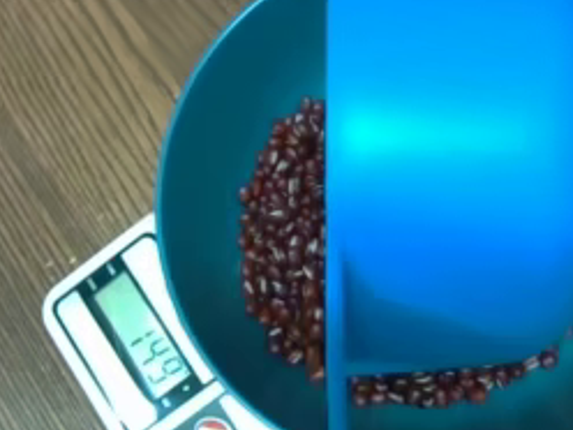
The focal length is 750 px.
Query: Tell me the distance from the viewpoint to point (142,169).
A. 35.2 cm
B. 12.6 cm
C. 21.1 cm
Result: A
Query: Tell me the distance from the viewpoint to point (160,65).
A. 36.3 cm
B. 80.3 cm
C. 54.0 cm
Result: A
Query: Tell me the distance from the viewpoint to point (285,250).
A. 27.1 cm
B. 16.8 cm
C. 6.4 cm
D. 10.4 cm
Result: A
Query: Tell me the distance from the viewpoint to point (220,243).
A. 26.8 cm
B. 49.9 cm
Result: A
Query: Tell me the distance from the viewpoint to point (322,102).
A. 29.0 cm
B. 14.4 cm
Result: A
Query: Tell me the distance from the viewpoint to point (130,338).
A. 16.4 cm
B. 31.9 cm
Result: B
